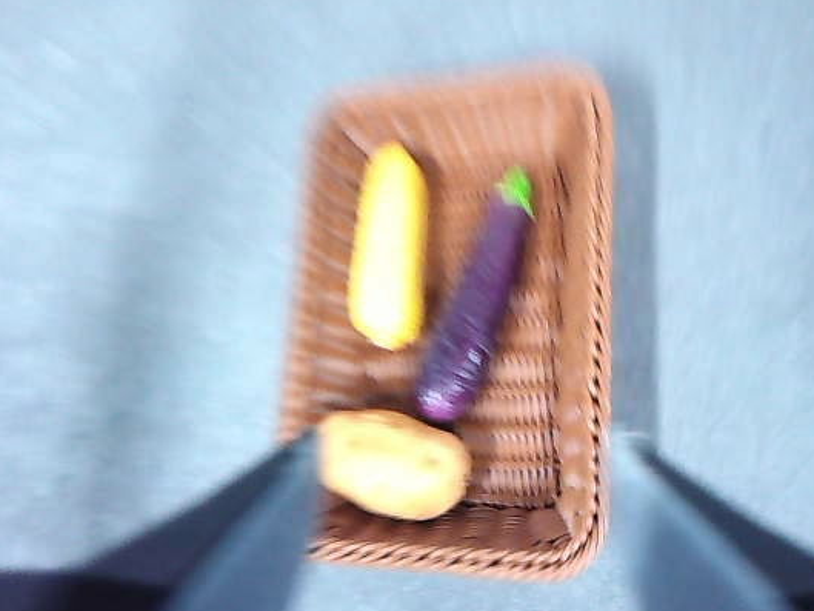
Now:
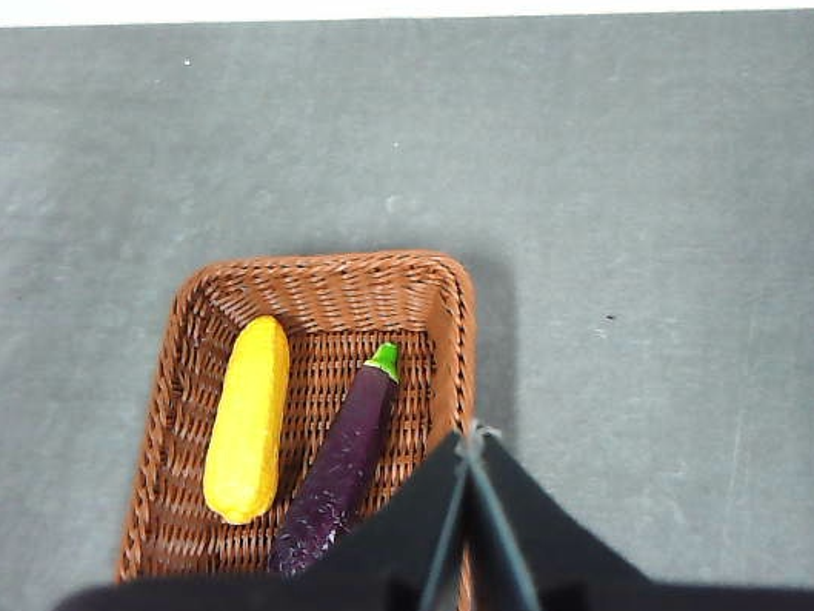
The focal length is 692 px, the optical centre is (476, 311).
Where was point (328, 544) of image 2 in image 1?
[470, 362]
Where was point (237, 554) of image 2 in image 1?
[386, 374]
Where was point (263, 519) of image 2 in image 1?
[408, 342]
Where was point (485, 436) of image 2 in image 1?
on the gripper
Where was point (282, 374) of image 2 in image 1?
[414, 203]
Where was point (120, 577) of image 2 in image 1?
[287, 389]
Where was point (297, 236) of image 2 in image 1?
[422, 65]
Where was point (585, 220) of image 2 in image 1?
[737, 24]
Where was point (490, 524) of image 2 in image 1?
on the gripper
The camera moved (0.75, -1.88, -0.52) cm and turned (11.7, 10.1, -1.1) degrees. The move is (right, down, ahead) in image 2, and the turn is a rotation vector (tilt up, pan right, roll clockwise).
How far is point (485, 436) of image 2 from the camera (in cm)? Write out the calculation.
Same point in image 1: it moves with the camera, so can't triangulate
Depth by eye ≈ 12.7 cm
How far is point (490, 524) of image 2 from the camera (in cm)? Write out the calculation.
Same point in image 1: it moves with the camera, so can't triangulate
Depth by eye ≈ 9.8 cm
